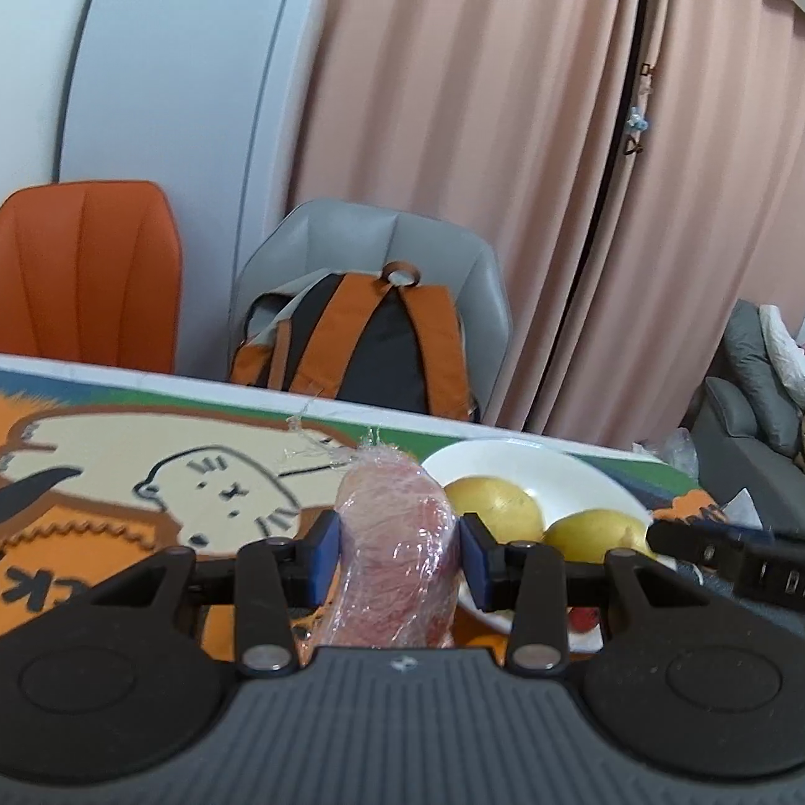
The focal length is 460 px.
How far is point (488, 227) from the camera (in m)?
1.380
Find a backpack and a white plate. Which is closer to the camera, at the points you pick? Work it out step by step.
Backpack: pixel (370, 339), depth ~ 67.2 cm
White plate: pixel (563, 485), depth ~ 36.8 cm
Compare the depths: 36.8 < 67.2
Closer: white plate
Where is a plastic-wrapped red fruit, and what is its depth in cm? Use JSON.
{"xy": [584, 618], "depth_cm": 24.3}
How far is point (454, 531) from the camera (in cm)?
14.0
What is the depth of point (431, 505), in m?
0.145
